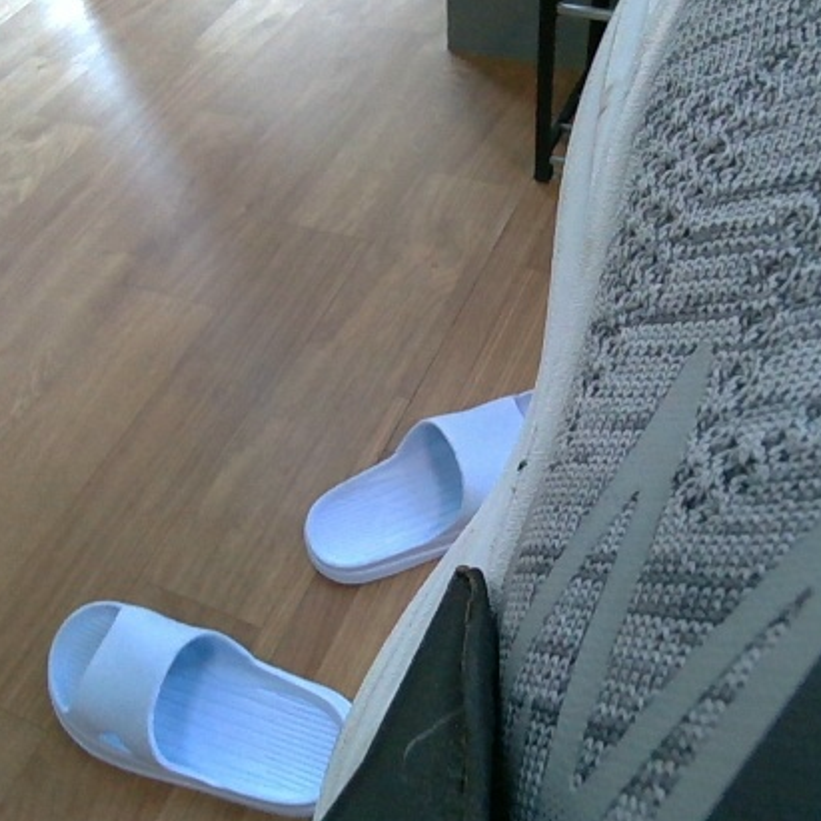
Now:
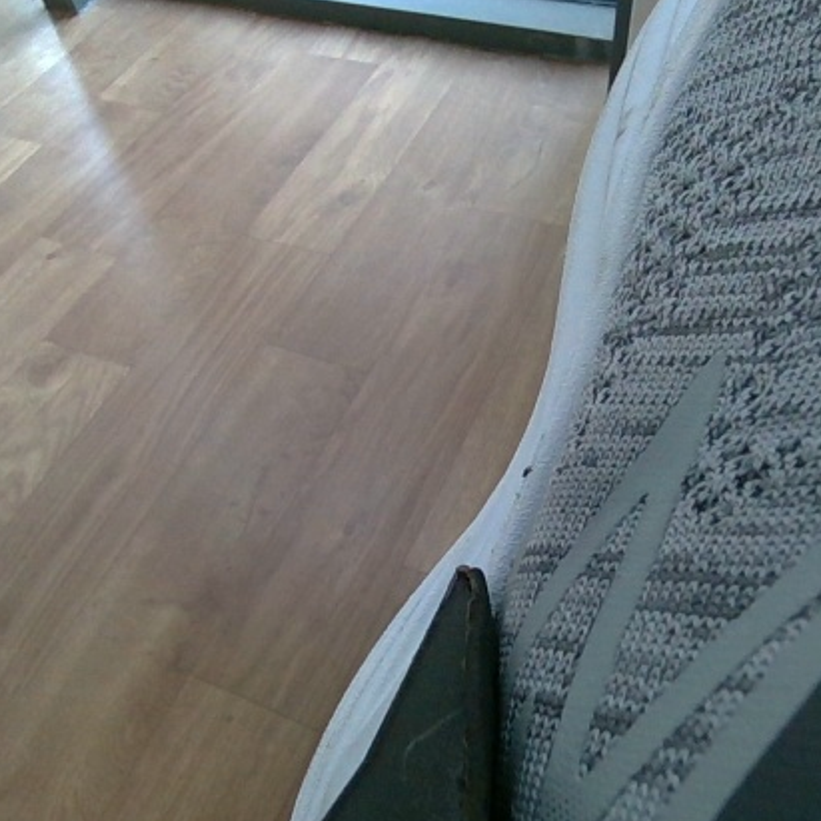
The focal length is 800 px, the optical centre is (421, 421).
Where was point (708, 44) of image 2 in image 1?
moved
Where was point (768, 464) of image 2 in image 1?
on the gripper
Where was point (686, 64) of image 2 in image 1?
moved
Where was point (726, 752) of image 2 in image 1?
on the gripper
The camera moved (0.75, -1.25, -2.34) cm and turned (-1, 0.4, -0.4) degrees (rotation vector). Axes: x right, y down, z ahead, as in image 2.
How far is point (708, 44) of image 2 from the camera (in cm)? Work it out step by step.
In image 1: it moved, so can't triangulate
Estimated depth ≈ 11.9 cm
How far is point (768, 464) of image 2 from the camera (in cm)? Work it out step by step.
In image 1: it moves with the camera, so can't triangulate
Estimated depth ≈ 7.0 cm
